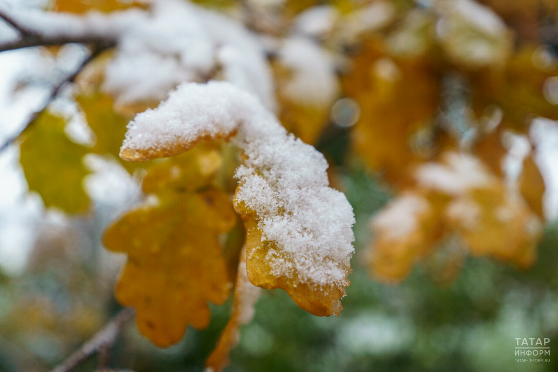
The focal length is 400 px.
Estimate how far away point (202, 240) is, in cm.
13.2
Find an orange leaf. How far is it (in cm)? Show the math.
Location: (172, 261)
Edge pixels: (153, 343), (189, 193)
Apparent size = √((189 − 153)² + (343 − 193)²) = 154 px
True size ≈ 5.2 cm
Distance from the camera = focal length × true size ÷ apparent size = 400 × 5.2 ÷ 154 = 13.5 cm
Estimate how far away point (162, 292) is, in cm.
13.3
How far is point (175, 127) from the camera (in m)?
0.10
